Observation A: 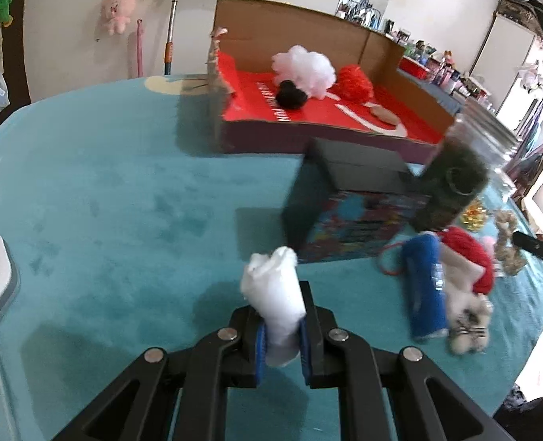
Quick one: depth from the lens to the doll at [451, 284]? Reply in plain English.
Relative to the camera, the doll at [451, 284] sits at a depth of 14.1 cm.
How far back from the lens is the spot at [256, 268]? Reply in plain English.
The z-distance from the camera to the spot at [256, 268] is 9.1 cm.
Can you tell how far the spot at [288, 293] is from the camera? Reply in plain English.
The distance from the camera to the spot at [288, 293] is 8.6 cm.
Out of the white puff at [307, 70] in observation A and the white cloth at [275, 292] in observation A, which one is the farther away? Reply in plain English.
Given the white puff at [307, 70] in observation A and the white cloth at [275, 292] in observation A, the farther one from the lens is the white puff.
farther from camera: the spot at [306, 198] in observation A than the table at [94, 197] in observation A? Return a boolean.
False
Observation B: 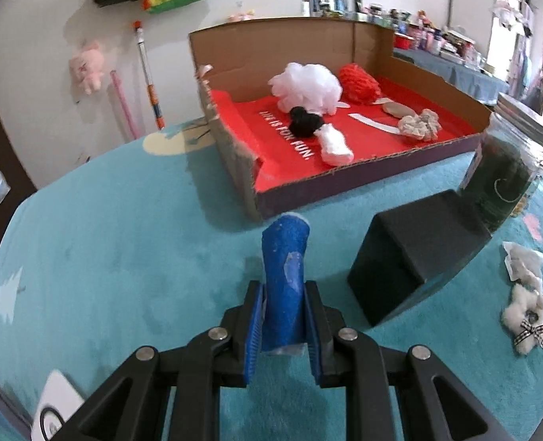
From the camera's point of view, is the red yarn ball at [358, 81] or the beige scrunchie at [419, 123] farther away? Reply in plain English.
Of the beige scrunchie at [419, 123] and the red yarn ball at [358, 81], the camera is farther from the red yarn ball.
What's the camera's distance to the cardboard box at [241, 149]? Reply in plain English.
By my estimate, the cardboard box at [241, 149] is 15.4 cm from the camera.
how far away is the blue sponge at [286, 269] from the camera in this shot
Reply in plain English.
From the viewpoint of this photo, the blue sponge at [286, 269] is 11.8 cm away.
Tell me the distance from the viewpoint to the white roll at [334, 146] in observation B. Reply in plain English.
By my estimate, the white roll at [334, 146] in observation B is 22.0 cm from the camera.
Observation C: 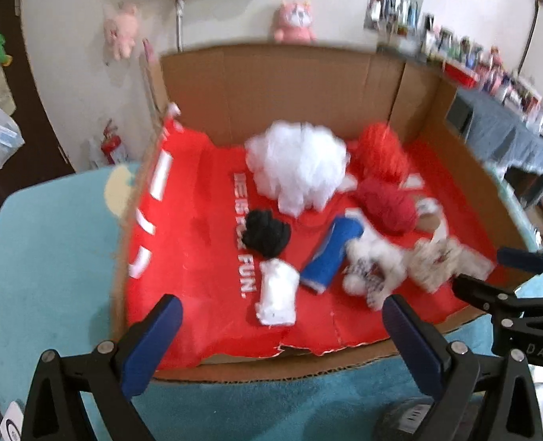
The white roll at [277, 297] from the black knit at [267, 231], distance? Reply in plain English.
As the crow flies, the white roll at [277, 297] to the black knit at [267, 231] is 5.3 cm.
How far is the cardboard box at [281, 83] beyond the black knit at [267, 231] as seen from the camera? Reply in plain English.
The depth offset of the cardboard box at [281, 83] relative to the black knit at [267, 231] is 4.7 cm.
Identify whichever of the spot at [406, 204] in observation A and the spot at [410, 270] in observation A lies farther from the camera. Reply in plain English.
Between the spot at [406, 204] in observation A and the spot at [410, 270] in observation A, the more distant from the lens is the spot at [410, 270] in observation A.
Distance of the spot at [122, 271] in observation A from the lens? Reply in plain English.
The photo places the spot at [122, 271] in observation A at a depth of 12.3 cm.
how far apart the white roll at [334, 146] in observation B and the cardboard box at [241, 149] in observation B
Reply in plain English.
The distance separating the white roll at [334, 146] in observation B and the cardboard box at [241, 149] in observation B is roughly 10.7 cm.
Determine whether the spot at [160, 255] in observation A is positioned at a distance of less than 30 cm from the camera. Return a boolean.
True
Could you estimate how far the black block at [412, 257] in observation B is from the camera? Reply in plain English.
The photo places the black block at [412, 257] in observation B at a depth of 9.1 cm.
